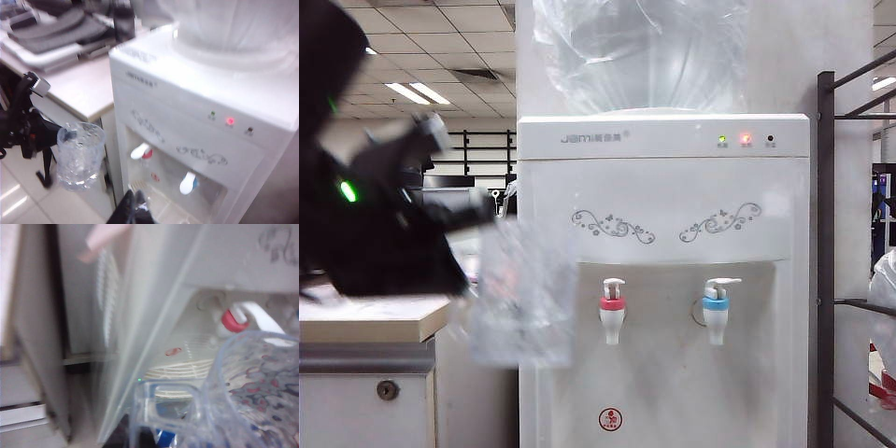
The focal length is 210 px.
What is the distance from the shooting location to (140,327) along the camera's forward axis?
0.183 m

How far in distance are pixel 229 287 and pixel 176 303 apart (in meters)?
0.041

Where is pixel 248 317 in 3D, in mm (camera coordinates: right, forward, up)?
(88, 198, 18)

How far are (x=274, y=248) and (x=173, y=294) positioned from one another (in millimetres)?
71

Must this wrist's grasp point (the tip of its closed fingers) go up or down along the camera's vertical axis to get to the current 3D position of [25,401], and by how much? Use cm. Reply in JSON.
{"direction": "down", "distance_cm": 5.0}

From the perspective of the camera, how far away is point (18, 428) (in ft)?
0.986

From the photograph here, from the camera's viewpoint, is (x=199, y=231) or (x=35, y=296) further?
(x=35, y=296)

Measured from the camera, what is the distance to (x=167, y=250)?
12.4 cm

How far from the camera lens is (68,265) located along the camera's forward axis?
0.421 metres

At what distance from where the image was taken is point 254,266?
147 millimetres

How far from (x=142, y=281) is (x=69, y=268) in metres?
0.326

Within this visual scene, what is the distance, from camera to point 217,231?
0.118 metres

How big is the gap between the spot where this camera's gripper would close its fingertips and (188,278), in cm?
9.6

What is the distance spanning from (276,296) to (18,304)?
0.246 metres

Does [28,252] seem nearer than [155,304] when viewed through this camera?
No

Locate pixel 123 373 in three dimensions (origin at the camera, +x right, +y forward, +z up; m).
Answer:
(-0.037, 0.256, -0.045)

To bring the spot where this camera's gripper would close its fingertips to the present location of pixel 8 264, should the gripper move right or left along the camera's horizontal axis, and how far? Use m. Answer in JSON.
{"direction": "left", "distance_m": 0.132}

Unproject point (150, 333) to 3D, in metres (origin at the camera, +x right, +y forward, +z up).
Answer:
(-0.003, 0.191, 0.002)

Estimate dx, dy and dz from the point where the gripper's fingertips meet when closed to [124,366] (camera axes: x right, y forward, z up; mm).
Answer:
(-24, 146, 4)

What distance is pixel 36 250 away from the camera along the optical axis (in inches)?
11.79

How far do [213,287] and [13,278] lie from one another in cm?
18.3

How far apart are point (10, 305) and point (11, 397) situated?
0.136 metres

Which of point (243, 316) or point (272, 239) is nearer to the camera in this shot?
point (272, 239)

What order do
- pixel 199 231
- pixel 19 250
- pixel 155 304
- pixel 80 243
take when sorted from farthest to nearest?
pixel 80 243 → pixel 19 250 → pixel 155 304 → pixel 199 231

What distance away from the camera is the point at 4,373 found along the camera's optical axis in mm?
209

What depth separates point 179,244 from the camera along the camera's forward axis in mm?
120

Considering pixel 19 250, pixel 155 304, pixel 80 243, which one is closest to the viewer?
pixel 155 304
